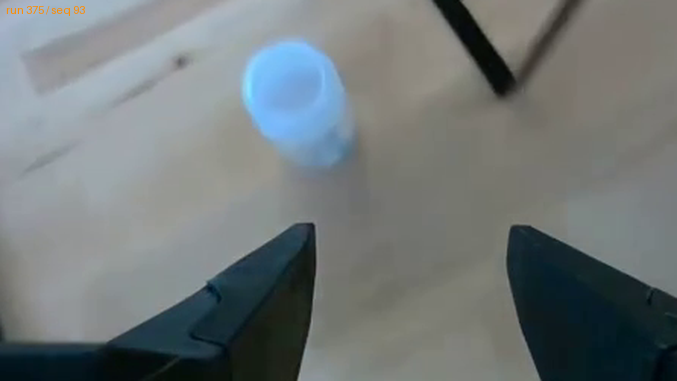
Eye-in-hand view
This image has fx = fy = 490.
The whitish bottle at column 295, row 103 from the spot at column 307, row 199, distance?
5.2 cm
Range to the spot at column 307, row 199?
21.2 cm
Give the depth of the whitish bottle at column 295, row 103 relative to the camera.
17.2 cm
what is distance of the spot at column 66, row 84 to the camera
23.4 cm
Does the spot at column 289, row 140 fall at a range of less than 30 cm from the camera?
Yep
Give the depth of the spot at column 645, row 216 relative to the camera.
19.3 cm
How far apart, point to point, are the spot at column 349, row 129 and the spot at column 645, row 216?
12.8 cm
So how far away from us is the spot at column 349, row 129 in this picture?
20.5 cm
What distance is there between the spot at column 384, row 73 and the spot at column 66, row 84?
14.7 cm
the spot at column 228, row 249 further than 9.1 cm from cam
Yep
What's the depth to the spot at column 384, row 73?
21.6 cm
